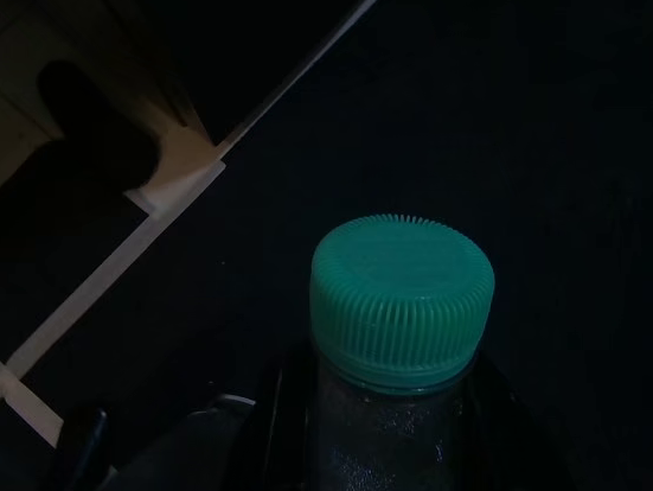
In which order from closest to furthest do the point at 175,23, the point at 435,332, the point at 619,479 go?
the point at 435,332 < the point at 175,23 < the point at 619,479

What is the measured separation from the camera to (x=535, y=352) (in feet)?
2.135

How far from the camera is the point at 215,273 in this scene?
0.663 m

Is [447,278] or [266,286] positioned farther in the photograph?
[266,286]

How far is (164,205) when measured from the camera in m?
0.682

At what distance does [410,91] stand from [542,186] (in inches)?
9.51

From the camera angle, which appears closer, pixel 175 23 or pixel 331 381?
pixel 331 381

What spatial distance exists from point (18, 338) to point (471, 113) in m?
0.710

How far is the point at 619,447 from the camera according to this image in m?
0.630

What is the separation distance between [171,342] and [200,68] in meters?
0.351

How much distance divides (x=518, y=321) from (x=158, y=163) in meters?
0.557

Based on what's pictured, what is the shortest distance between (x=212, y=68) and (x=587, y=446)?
67.1 cm

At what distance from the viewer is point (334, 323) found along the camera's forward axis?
6.8cm

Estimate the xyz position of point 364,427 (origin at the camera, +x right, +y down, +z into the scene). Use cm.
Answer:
(0.6, 2.8, 7.3)

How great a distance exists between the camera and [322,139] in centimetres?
70.5

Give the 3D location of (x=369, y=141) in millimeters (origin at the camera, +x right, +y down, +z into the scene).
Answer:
(63, -153, 706)

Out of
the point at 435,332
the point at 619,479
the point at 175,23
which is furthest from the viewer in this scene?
the point at 619,479

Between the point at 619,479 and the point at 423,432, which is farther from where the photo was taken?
the point at 619,479

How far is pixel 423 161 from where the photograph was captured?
702mm

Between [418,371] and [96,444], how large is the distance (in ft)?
2.181

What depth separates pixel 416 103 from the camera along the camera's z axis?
0.721m

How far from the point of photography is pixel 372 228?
0.079 metres

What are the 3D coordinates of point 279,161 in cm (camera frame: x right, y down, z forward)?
(-6.8, -12.1, 69.6)
